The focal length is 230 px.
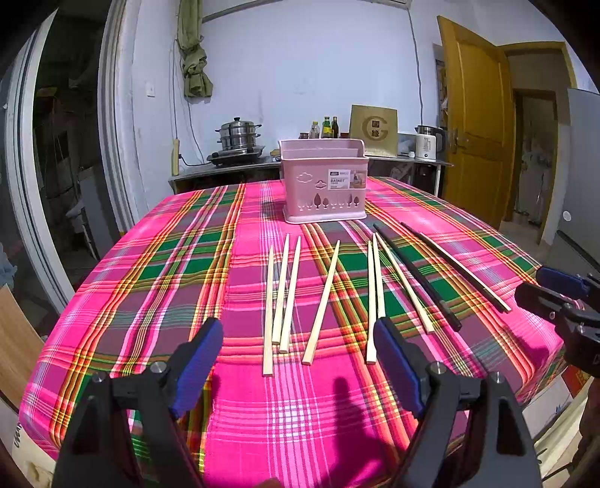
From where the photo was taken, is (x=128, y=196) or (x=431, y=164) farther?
(x=431, y=164)

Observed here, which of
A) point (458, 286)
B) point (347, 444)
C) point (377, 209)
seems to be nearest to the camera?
point (347, 444)

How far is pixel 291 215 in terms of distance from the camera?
0.388 m

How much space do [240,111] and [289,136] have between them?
42.7 centimetres

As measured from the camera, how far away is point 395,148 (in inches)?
47.31

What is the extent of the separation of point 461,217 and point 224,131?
54.63 inches

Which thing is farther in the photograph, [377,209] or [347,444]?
[377,209]

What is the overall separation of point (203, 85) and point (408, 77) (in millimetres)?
1608

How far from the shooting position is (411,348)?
0.082 metres

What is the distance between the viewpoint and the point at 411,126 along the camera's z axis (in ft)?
4.878

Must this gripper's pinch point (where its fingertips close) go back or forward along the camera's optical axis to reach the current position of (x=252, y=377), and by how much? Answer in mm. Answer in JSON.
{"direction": "forward", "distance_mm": 19}

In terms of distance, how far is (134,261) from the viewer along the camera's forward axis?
304mm

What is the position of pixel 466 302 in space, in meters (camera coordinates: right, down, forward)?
(0.182, 0.048, 0.194)

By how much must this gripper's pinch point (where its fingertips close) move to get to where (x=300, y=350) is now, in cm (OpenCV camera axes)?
(0.3, 3.7, 4.0)

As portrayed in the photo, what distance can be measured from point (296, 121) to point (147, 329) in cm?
171.6

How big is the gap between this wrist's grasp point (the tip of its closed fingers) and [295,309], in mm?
82

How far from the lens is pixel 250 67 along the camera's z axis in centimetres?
126.7

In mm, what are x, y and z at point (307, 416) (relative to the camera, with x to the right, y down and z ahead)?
(7, 101, 122)

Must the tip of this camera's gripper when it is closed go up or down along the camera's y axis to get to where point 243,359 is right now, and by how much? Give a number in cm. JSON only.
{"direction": "down", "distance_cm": 4.3}

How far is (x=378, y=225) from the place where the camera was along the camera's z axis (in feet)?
1.196

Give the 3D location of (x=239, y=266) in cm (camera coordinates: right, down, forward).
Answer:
(-7.1, 1.1, 27.9)

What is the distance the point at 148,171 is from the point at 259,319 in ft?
4.065

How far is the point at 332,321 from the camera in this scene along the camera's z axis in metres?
0.195

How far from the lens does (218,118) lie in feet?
4.823

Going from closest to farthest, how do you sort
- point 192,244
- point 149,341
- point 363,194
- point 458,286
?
point 149,341
point 458,286
point 192,244
point 363,194

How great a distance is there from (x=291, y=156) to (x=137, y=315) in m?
0.334

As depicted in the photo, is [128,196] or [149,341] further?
[128,196]
